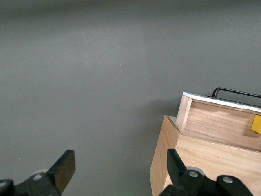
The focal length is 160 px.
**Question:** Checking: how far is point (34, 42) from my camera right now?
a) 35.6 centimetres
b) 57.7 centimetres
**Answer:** b)

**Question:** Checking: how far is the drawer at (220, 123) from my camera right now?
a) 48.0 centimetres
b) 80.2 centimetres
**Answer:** a)

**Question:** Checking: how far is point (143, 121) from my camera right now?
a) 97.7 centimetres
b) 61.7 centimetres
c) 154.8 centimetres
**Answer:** b)

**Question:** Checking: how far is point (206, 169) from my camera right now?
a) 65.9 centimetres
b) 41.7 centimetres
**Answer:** b)

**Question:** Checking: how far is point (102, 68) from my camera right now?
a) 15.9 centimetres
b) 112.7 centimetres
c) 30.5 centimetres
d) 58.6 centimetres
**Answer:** d)

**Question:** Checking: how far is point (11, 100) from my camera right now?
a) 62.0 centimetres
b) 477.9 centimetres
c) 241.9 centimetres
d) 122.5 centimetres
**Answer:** a)

